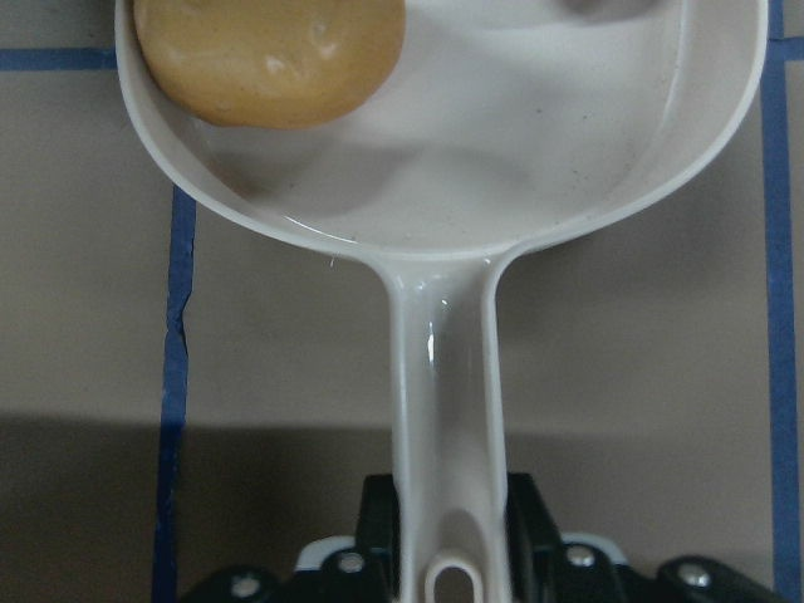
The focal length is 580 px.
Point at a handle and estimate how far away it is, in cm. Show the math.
Location: (445, 363)
Endpoints: (439, 263), (451, 567)
Size in pixels = sqrt((451 - 439)^2 + (567 - 263)^2) = 304 px
True size ≈ 7.9 cm
Distance from the camera = focal length * true size / size in pixels = 580 * 7.9 / 304 = 15.1 cm
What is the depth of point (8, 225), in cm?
24.8
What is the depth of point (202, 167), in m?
0.207
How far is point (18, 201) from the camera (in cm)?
24.9
